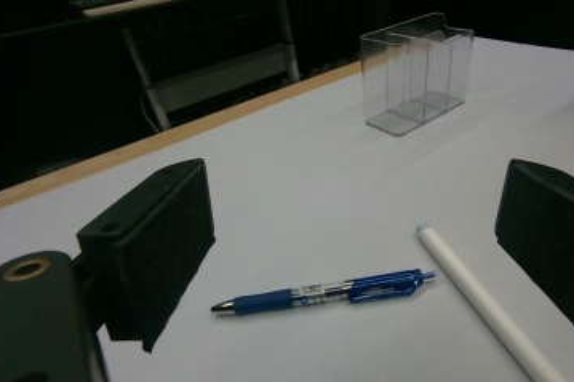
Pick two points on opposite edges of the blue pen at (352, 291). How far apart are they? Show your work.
Physical size ~ 14.7 cm
Edge pixels: (217, 312), (433, 279)
Size in the image = sqrt((433 - 217)**2 + (312 - 279)**2) = 219 px
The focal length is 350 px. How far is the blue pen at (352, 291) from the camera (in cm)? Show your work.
Distance = focal length * physical size / size in the image = 350 * 14.7 / 219 = 23.5 cm
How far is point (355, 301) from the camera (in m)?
0.227
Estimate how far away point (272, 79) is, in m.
2.114
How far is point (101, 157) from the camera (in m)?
0.487
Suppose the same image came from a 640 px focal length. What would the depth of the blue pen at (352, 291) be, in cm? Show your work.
Distance = focal length * physical size / size in the image = 640 * 14.7 / 219 = 43.0 cm
